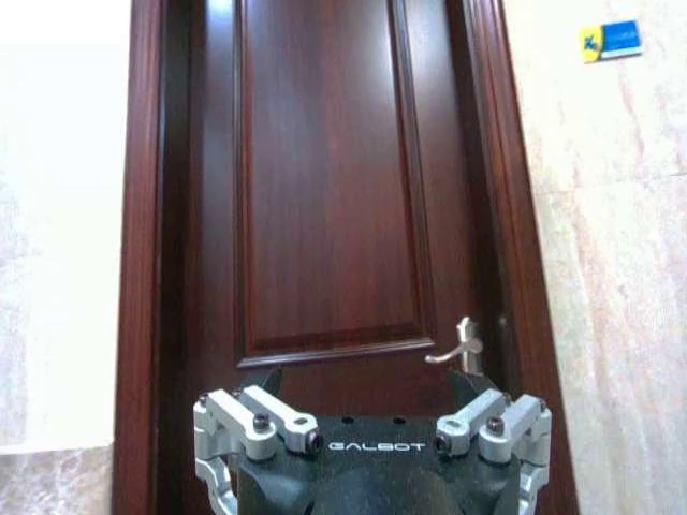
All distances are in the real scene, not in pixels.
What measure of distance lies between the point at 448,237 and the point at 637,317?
35.8 centimetres

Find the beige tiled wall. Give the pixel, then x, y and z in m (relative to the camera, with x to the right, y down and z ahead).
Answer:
[612,267], at (0.498, 0.009, 0.650)

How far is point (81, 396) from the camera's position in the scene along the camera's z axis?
665 millimetres

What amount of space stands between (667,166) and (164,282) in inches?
39.57

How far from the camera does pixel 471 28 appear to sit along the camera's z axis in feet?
2.551

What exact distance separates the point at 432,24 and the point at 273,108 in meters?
0.423

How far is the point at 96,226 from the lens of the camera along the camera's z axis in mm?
720

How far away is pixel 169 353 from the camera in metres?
0.709

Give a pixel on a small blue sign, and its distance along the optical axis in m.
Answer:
(612, 41), 0.722 m

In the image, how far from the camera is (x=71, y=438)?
65.4cm

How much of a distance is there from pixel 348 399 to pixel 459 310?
0.279 meters

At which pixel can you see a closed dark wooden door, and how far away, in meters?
(323, 216), 0.807 meters

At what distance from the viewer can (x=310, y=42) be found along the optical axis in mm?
877

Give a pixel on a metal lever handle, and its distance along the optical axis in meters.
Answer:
(461, 344), 0.737 meters

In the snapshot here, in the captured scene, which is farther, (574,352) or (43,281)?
(43,281)

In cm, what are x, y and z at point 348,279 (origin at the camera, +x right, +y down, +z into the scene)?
(0.2, 3.0, 78.1)

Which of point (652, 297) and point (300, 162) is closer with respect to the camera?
point (652, 297)

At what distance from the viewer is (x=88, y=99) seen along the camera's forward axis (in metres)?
0.768

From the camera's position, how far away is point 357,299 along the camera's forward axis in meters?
0.771

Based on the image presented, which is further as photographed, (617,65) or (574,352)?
(617,65)

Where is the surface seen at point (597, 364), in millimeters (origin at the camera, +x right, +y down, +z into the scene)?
(454, 140, 629)
